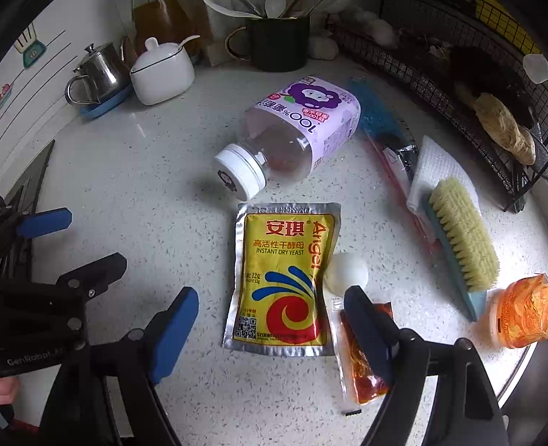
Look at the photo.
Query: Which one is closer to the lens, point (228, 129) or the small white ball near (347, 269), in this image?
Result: small white ball near (347, 269)
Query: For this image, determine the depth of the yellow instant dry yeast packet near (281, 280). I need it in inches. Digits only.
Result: 5.0
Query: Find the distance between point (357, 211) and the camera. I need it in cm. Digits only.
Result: 15.5
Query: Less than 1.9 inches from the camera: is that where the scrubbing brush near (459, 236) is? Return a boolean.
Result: false
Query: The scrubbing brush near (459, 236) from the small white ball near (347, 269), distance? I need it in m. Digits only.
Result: 0.085
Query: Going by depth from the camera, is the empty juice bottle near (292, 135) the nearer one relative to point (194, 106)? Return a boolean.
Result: true
